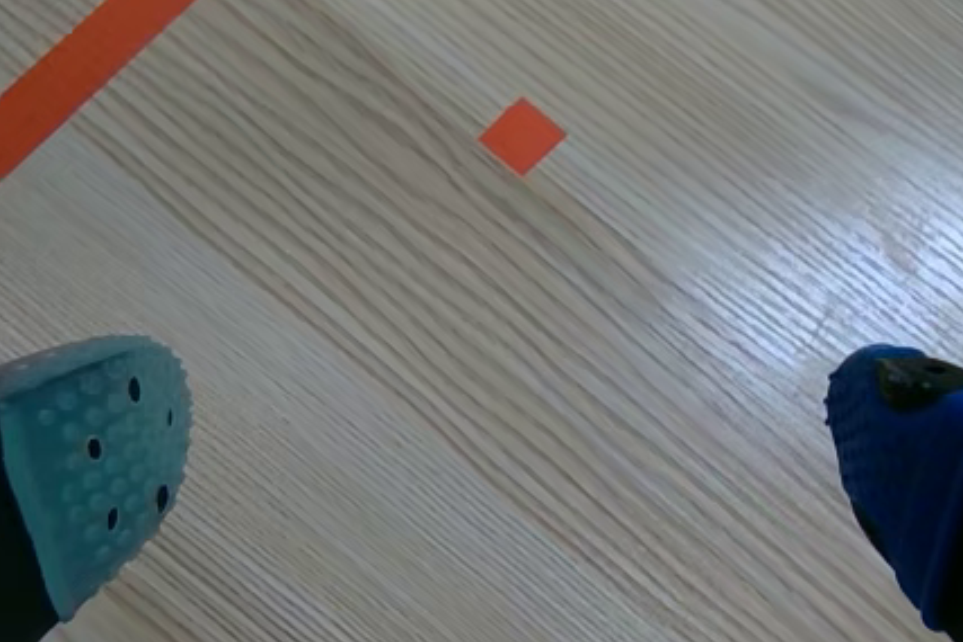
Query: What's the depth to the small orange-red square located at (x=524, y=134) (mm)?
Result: 272
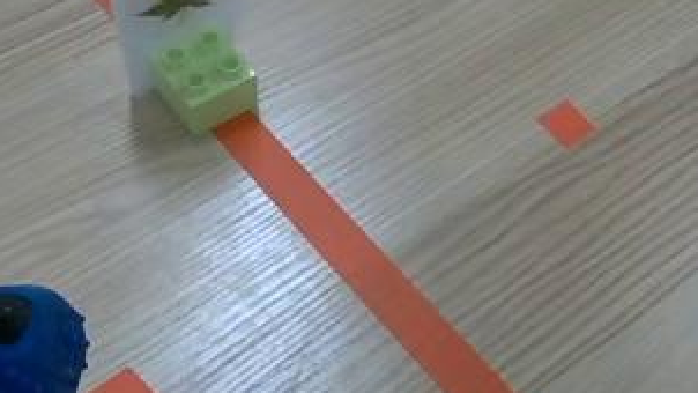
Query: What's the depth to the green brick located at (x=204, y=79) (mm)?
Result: 364
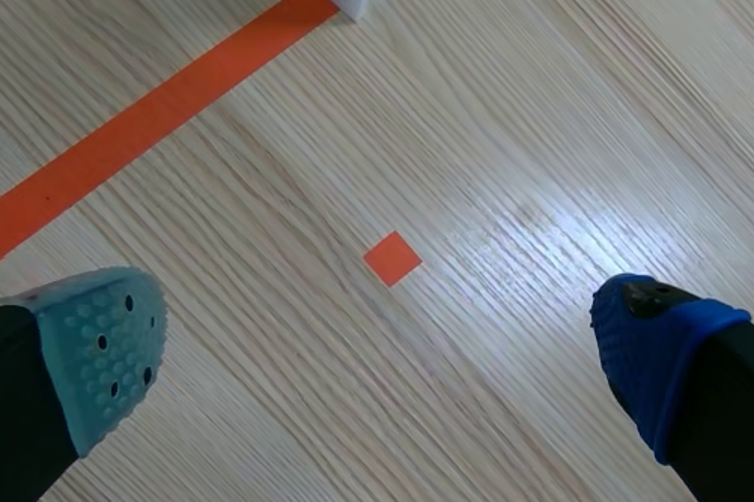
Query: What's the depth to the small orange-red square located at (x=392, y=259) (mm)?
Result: 270
